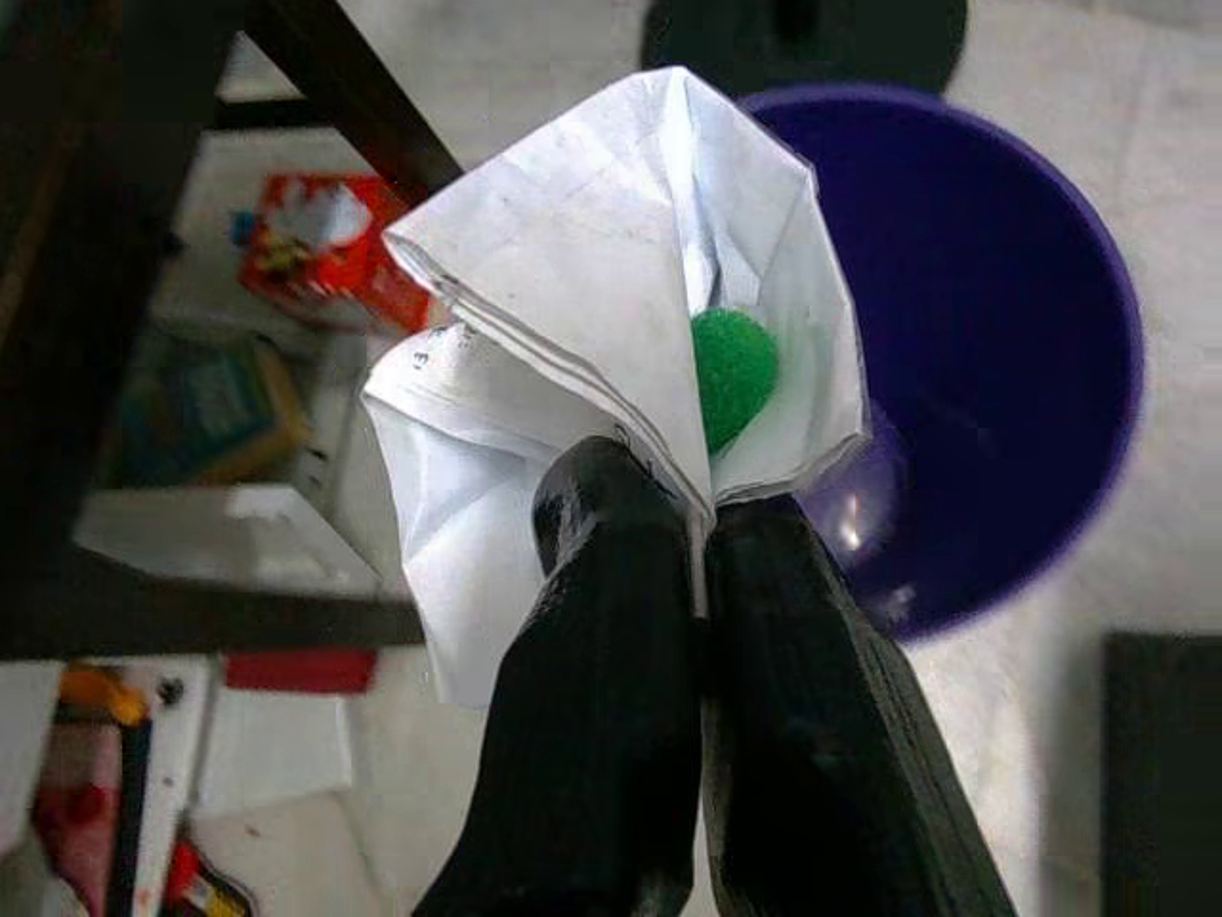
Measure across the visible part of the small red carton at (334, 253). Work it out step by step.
Physical span ≈ 14.0 cm
Edges: (332, 327), (338, 174)
Span in pixels = √((338 - 332)² + (327 - 174)²) = 153 px
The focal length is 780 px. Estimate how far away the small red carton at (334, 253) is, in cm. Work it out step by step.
Distance = focal length × physical span / span in pixels = 780 × 14.0 / 153 = 71.4 cm
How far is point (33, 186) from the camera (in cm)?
31.0
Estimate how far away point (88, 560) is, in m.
0.382
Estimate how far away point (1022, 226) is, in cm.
37.4
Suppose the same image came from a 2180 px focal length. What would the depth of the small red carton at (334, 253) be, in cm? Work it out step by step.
Distance = focal length × physical span / span in pixels = 2180 × 14.0 / 153 = 199.5 cm
